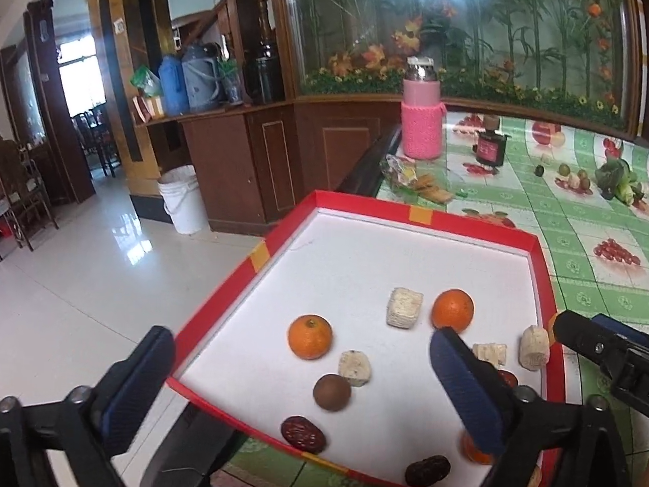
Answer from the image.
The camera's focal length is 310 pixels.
### Should a centred tool travel towards or away from the left side of the frame to grab the dark fruit at x=429, y=470?
away from

### If a flashlight at the dark fruit at x=429, y=470 were aimed straight at the orange at x=309, y=337, which way across the photo would its beam point, left or right?
left

